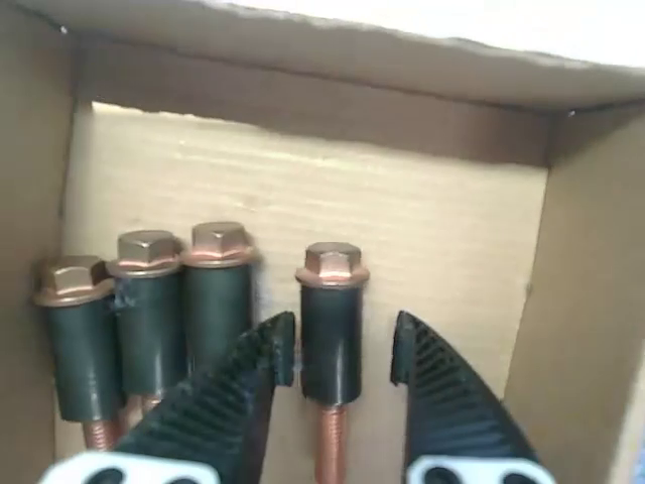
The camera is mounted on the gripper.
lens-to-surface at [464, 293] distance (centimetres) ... 14.3
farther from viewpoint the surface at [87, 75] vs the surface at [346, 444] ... surface at [346, 444]
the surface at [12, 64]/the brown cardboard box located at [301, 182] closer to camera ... surface at [12, 64]
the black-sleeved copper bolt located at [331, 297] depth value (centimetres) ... 12.1
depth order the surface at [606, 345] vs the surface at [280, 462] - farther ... surface at [280, 462]
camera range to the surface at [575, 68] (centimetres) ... 8.9
